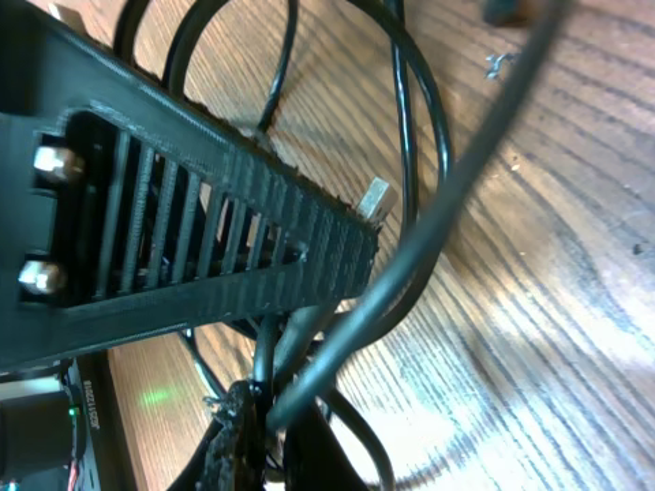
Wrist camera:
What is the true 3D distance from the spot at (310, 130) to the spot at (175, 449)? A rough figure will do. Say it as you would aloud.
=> twenty-three centimetres
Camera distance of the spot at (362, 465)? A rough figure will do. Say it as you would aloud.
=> eighteen centimetres
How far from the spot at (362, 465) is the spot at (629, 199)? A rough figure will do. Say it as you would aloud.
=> thirteen centimetres
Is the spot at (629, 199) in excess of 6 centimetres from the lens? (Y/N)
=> Y
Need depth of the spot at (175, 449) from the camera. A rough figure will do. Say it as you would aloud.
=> twenty-nine centimetres
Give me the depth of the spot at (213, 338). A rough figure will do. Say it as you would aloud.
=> twenty-six centimetres
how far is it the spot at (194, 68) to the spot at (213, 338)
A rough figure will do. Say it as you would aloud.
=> nineteen centimetres
